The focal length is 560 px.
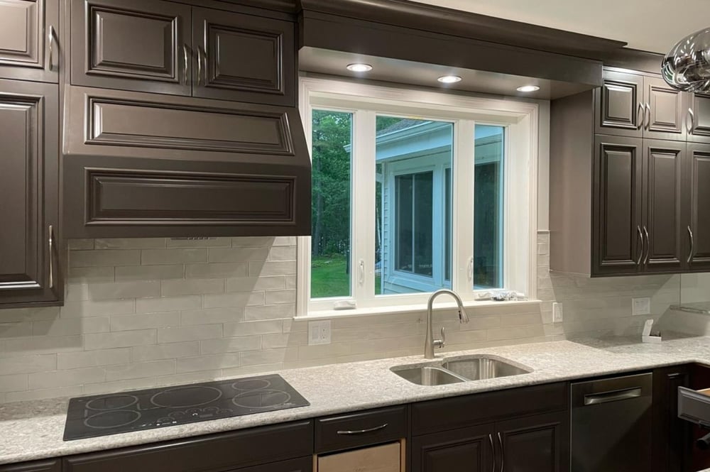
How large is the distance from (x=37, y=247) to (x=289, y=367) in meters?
1.27

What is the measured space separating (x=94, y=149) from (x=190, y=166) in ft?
1.08

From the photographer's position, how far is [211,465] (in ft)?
6.58

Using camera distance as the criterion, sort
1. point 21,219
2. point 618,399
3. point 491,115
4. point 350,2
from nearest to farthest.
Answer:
point 21,219
point 350,2
point 618,399
point 491,115

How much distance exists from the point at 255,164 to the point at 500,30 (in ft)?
4.64

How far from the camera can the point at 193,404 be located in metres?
2.24

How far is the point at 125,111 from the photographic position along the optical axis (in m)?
2.09

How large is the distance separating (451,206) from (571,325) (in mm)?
1078

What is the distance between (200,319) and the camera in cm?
258

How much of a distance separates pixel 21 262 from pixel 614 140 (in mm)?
2974

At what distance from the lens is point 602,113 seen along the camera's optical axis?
123 inches

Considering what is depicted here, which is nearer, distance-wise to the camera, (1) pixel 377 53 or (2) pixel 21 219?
(2) pixel 21 219

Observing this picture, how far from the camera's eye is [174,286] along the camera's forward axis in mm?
2531

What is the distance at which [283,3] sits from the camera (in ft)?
7.72

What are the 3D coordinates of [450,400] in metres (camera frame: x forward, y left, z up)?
(2.43, -0.42, -0.72)

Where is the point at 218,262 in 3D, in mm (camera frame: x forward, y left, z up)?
(2617, 642, -123)

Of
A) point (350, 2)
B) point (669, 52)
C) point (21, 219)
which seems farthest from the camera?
point (350, 2)

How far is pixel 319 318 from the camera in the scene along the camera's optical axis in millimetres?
2807

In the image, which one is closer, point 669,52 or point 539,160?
point 669,52

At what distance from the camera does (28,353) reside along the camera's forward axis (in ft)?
7.51

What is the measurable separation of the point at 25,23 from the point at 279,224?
3.79ft

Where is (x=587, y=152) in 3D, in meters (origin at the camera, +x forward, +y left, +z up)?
(3.14, -1.31, 0.47)

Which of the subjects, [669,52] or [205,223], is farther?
[205,223]
